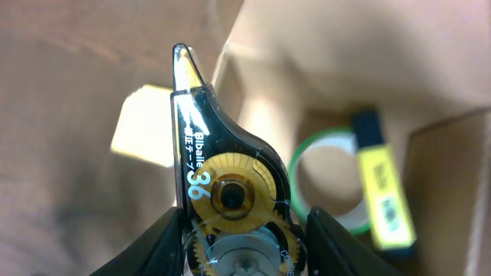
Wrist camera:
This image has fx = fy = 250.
Operator: Hit the green tape roll sideways toward the nearest side edge of the frame. Which way is that, right or left?
Robot: Right
Operator: Which half of the photo, right or left, would you crop off to keep the green tape roll?
Robot: Left
